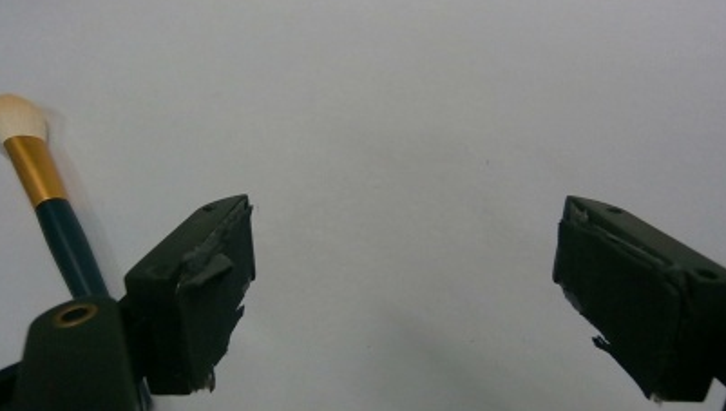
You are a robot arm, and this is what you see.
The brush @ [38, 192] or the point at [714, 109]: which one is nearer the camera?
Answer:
Closer: the brush @ [38, 192]
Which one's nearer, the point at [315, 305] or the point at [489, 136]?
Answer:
The point at [315, 305] is nearer the lens.
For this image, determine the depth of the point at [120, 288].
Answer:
The point at [120, 288] sits about 0.162 metres away.
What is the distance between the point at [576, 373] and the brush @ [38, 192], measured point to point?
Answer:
Roughly 0.231 metres.
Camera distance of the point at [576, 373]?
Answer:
That's 0.143 metres.
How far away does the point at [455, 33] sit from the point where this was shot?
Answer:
0.246 metres or so.
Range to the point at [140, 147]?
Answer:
Depth: 0.200 metres.
